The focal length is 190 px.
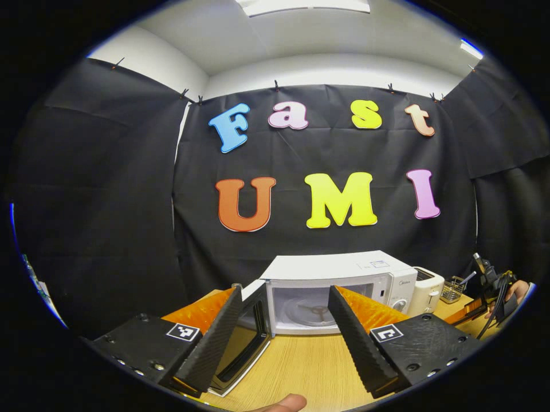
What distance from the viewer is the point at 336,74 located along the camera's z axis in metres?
0.993

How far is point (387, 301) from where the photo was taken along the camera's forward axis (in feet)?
1.051

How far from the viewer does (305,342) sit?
36.7 centimetres

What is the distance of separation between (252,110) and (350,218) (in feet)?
2.939

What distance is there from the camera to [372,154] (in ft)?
2.735

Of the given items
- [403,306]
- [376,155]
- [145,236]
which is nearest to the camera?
[403,306]

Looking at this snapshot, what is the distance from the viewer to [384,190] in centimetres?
78.7

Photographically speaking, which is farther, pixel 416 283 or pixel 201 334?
pixel 416 283

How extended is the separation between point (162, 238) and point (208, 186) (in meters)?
0.393

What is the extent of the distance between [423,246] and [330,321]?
636 millimetres

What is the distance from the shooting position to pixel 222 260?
84.9 centimetres

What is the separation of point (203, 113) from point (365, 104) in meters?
1.038

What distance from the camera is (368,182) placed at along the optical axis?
815 mm

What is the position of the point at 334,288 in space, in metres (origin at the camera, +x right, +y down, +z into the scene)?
(0.049, 0.080, 0.136)

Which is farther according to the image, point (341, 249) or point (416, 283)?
point (341, 249)

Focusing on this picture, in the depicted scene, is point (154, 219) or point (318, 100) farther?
point (318, 100)

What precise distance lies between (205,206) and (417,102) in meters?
1.552

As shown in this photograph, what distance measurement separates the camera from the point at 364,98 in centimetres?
87.4

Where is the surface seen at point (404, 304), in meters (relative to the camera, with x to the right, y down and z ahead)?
(0.316, 0.282, 0.309)

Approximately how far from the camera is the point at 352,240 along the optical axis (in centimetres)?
78.6

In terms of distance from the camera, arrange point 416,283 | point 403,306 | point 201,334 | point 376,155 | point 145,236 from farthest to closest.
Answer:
point 376,155 → point 145,236 → point 416,283 → point 403,306 → point 201,334

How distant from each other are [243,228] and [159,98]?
1008mm

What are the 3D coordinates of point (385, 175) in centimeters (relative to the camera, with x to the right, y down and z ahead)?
(55.7, -18.0, 79.4)
